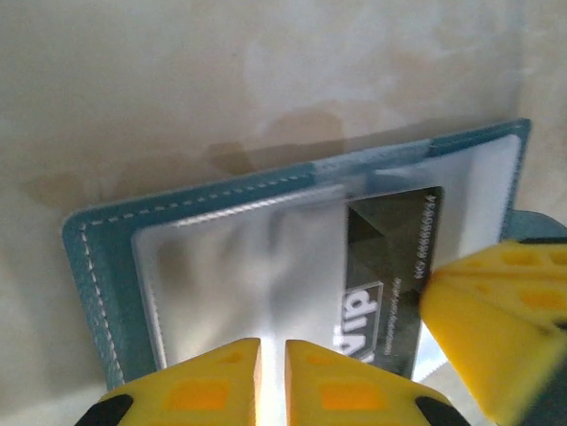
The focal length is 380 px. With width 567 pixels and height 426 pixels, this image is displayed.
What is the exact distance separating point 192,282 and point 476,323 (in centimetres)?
7.8

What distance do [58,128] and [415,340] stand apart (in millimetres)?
122

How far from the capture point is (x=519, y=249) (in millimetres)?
126

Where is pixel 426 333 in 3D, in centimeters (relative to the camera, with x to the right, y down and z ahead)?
(5.1, 4.3, 13.5)

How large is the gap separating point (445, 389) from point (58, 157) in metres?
0.20

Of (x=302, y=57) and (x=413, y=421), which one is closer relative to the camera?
(x=413, y=421)

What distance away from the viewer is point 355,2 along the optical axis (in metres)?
0.09

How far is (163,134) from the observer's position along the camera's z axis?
7.8 centimetres

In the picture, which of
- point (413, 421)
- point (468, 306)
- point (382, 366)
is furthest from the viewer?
point (382, 366)

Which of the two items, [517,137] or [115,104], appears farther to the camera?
[517,137]

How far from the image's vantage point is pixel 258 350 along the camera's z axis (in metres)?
0.08

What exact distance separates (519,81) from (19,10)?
154 millimetres

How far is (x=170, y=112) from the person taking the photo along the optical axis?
0.255 feet

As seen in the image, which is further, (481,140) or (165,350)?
(481,140)

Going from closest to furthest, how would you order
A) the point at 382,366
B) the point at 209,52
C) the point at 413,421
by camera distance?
1. the point at 413,421
2. the point at 209,52
3. the point at 382,366

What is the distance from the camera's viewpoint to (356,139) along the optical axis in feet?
0.35

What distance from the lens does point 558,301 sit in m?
0.10

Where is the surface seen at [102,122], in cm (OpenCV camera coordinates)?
(-3.5, -1.7, 7.1)

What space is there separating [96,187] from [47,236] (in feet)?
0.04

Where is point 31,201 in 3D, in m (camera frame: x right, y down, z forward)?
(-0.048, -0.002, 0.069)

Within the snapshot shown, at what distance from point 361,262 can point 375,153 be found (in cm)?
3.1

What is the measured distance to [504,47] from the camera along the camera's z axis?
13.0 cm

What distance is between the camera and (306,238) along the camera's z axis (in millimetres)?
96
